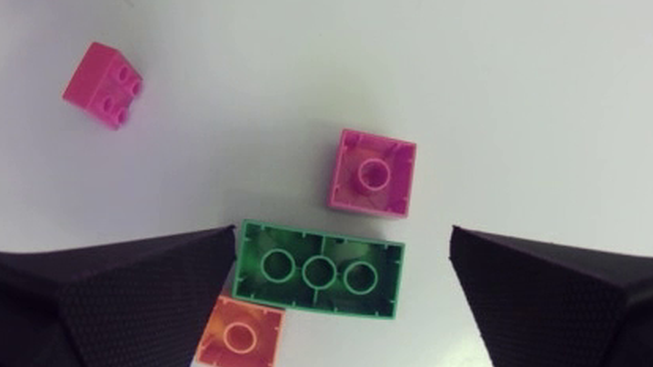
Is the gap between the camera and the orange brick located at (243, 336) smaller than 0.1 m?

no

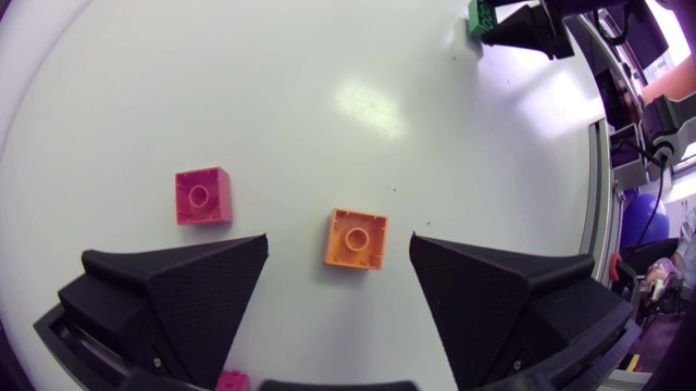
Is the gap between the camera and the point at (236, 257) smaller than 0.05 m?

no

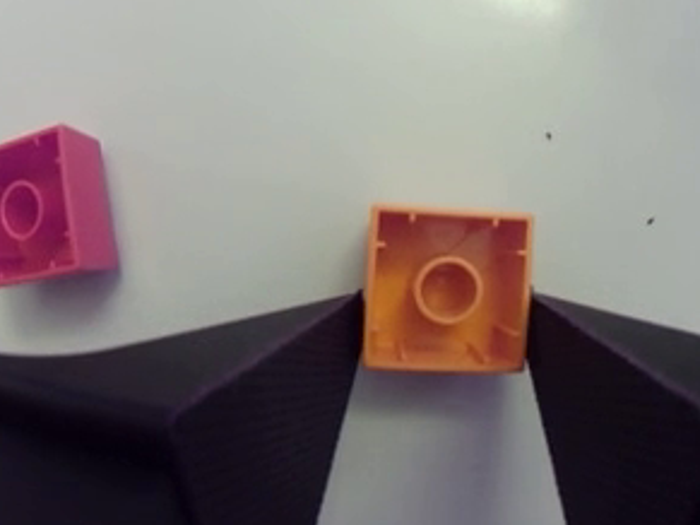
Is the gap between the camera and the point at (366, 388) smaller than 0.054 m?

no

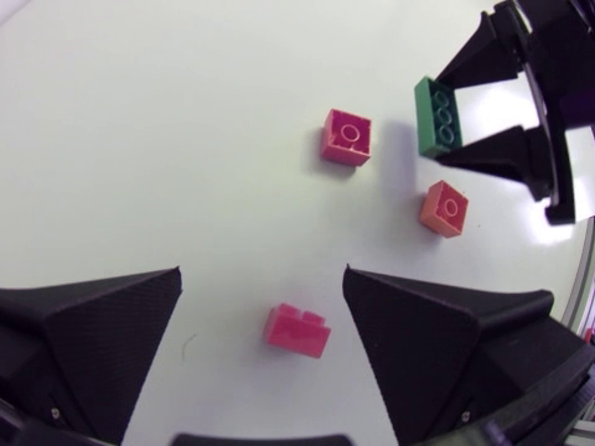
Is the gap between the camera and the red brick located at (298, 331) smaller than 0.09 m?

no

